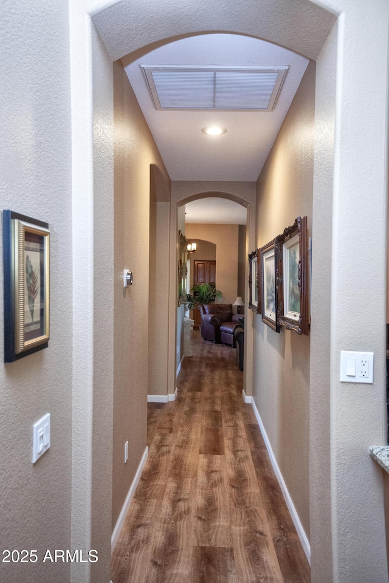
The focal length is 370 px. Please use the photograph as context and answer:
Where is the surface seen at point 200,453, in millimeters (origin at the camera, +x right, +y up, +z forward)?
(54, -1385, 3141)

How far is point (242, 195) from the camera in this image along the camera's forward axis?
447 cm

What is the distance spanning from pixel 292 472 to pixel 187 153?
2801 mm

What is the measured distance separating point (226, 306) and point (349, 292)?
7866mm

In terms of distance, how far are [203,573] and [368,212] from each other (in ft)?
6.15

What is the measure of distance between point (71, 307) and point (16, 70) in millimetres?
727

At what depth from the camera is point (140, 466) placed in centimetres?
277

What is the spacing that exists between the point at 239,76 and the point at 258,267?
65.8 inches

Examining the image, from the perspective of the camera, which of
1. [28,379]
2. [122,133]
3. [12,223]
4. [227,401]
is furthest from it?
[227,401]

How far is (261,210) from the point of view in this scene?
156 inches

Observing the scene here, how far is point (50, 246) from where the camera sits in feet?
3.72

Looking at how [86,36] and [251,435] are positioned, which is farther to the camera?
[251,435]

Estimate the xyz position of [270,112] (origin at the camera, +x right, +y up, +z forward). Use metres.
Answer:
(0.53, 1.24, 2.54)

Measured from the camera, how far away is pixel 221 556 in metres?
1.98

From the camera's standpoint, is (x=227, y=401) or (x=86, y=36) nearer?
(x=86, y=36)

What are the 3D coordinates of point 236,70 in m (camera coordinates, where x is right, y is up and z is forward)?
(0.23, 1.23, 2.06)

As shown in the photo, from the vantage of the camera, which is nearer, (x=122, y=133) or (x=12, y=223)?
(x=12, y=223)

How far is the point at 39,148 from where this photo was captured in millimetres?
1064

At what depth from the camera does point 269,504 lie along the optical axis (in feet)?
8.02

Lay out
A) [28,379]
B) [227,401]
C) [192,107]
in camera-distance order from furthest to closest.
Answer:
[227,401] → [192,107] → [28,379]

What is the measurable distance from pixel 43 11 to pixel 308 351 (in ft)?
5.83

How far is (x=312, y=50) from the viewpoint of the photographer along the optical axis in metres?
1.48

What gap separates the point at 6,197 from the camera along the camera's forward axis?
2.93 ft
